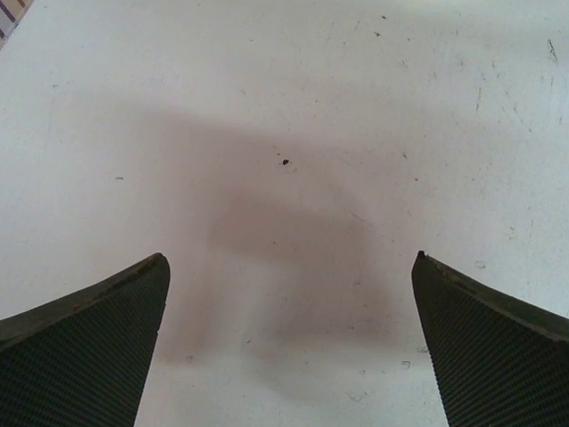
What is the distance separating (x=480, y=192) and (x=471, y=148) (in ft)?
0.08

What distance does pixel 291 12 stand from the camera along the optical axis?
0.23m

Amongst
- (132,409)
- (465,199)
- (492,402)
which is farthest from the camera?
(465,199)

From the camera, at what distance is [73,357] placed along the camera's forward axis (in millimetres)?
85

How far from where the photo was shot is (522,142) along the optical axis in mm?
202

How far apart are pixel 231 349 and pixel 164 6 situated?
0.669ft

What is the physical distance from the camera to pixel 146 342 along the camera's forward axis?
0.417ft

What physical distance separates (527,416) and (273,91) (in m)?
0.19

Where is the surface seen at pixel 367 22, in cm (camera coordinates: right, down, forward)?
(4.9, -11.3, 23.0)

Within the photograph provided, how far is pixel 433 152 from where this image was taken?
20.2 cm

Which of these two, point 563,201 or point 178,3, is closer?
point 563,201

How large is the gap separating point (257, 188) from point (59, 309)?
120 millimetres

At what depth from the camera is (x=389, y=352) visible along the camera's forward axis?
17.2 centimetres

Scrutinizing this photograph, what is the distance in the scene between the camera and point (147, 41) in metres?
0.23

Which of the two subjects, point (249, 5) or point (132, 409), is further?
point (249, 5)

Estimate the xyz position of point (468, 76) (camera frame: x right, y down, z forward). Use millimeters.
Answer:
(104, -77, 216)

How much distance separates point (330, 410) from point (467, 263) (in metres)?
0.09

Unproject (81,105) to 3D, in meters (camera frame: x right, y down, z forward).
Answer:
(-0.113, -0.060, 0.219)

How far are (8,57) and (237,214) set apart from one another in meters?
0.17

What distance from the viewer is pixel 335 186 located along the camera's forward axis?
19.8 centimetres

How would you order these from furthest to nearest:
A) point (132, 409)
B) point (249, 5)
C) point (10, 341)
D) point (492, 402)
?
point (249, 5)
point (132, 409)
point (492, 402)
point (10, 341)

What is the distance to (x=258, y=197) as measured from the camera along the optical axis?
19.8 centimetres

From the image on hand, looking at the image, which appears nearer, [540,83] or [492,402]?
[492,402]
